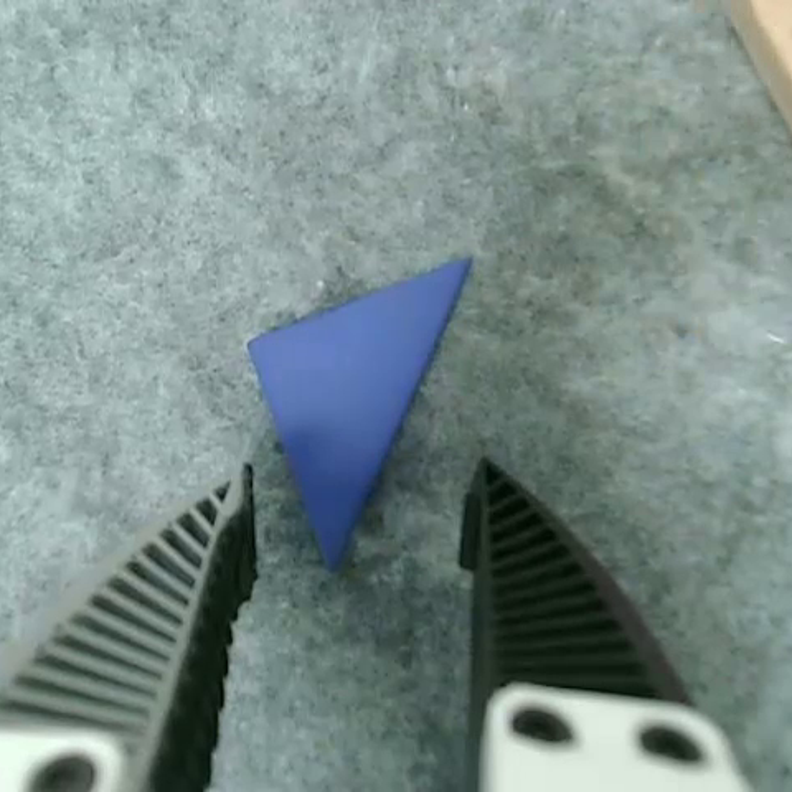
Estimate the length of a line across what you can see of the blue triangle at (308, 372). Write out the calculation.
Physical span ≈ 2.9 cm
Opposite edges: (247, 345), (407, 416)
Apparent span = √((407 − 247)² + (416 − 345)²) = 175 px
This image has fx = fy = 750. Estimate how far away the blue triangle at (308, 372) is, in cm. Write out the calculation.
Depth = focal length × physical span ÷ apparent span = 750 × 2.9 ÷ 175 = 12.4 cm
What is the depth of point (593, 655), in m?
0.090
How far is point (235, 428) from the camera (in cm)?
13.3
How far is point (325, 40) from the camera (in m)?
0.139
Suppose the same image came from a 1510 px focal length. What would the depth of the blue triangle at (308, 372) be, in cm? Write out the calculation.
Depth = focal length × physical span ÷ apparent span = 1510 × 2.9 ÷ 175 = 25.0 cm
